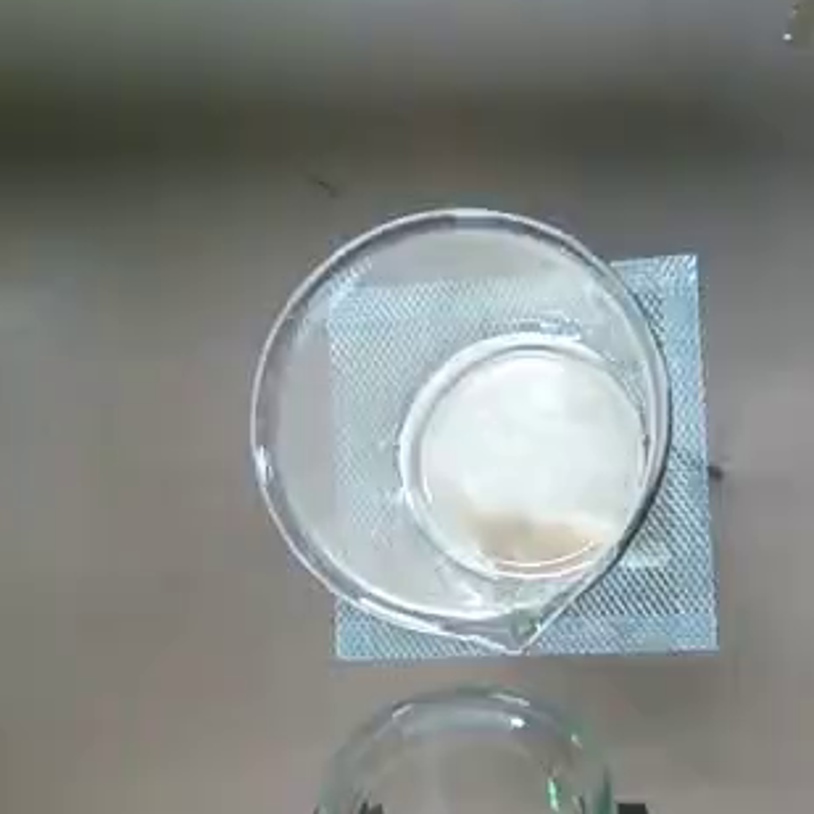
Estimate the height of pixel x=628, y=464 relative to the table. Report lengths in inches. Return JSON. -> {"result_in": 5.3}
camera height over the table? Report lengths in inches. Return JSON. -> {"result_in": 18.2}
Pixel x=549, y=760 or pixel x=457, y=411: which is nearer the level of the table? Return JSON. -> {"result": "pixel x=457, y=411"}
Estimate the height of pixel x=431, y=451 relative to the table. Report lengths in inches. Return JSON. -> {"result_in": 5.3}
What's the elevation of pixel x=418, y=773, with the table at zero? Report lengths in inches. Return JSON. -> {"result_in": 12.6}
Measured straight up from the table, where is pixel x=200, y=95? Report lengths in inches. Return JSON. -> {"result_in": 0.0}
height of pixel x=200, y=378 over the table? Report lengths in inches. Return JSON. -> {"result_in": 0.0}
